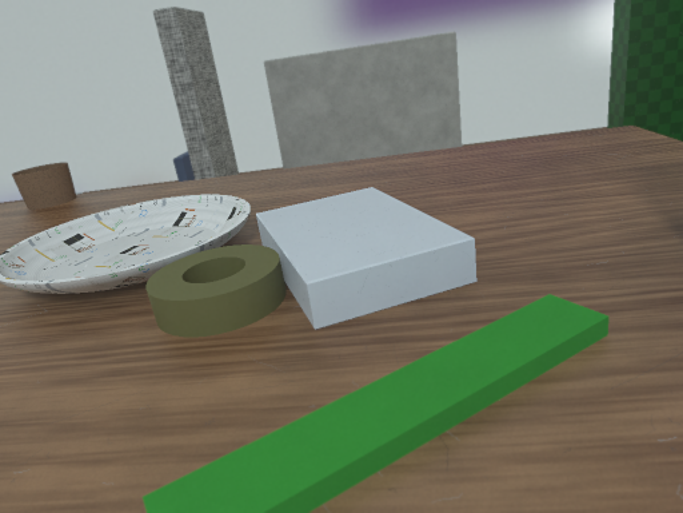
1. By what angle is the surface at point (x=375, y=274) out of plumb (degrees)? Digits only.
0
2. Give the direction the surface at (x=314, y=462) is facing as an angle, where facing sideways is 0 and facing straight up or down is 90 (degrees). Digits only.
90
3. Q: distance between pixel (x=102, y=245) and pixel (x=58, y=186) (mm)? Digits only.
226
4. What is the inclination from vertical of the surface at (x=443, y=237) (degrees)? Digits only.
89
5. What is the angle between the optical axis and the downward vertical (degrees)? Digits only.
68
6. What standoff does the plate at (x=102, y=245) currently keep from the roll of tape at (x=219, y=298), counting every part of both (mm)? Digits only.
5
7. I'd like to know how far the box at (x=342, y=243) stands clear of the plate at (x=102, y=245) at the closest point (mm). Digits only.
8
